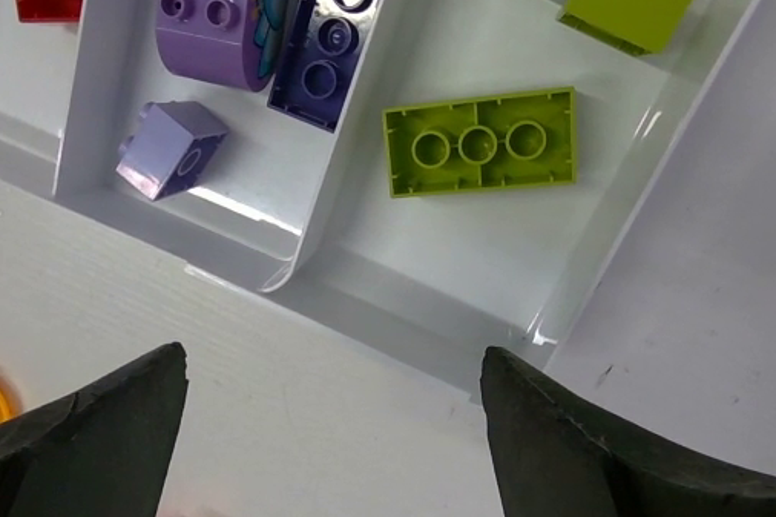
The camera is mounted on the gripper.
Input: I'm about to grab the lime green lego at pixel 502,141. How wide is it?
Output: 3.1 cm
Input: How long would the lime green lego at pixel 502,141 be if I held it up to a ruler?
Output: 6.4 cm
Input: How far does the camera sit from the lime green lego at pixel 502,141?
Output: 20.7 cm
